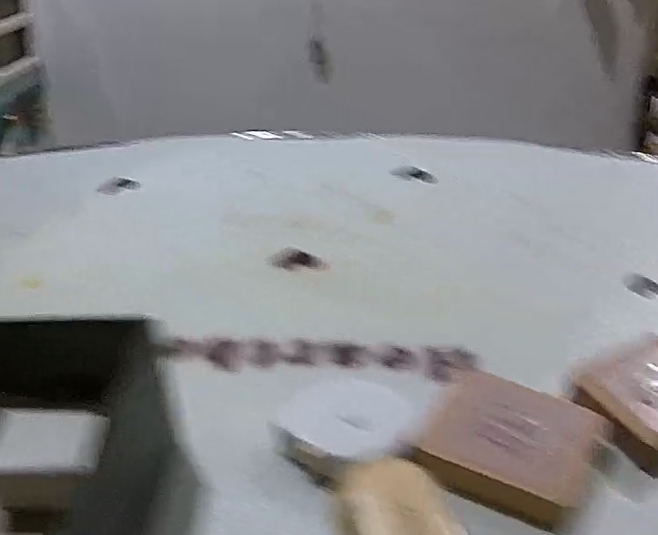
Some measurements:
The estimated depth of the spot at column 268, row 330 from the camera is 15.3 inches.
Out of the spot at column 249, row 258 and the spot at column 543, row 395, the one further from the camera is the spot at column 249, row 258.
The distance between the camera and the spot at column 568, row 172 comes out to 23.4 inches.
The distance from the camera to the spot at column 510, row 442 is 11.2 inches.
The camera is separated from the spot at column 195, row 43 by 48.1 inches.
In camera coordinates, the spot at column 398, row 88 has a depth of 47.8 inches.
